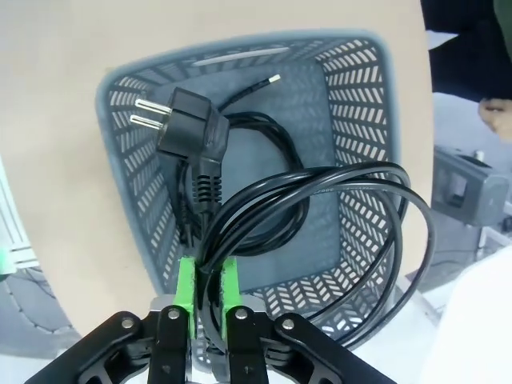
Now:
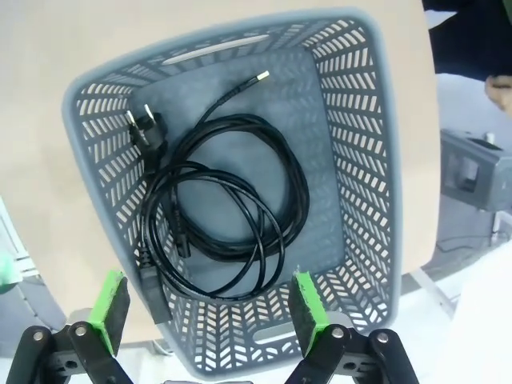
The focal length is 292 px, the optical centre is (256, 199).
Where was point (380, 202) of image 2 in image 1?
[379, 206]
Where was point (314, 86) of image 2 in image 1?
[322, 97]
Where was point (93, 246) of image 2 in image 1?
[98, 237]
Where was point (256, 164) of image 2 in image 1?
[264, 166]
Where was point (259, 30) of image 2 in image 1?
[285, 43]
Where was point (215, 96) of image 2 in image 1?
[230, 100]
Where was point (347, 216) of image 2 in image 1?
[345, 220]
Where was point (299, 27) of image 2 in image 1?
[318, 43]
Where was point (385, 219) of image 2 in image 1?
[383, 221]
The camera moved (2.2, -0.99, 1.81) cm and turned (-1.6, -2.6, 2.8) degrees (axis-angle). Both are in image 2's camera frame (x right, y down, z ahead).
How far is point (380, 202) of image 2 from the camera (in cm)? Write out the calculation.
Same point in image 1: (379, 206)
Lens distortion: too large to triangulate
Depth ≈ 24.1 cm
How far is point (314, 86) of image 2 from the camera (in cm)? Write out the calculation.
Same point in image 1: (322, 97)
Lens distortion: too large to triangulate
Depth ≈ 29.1 cm
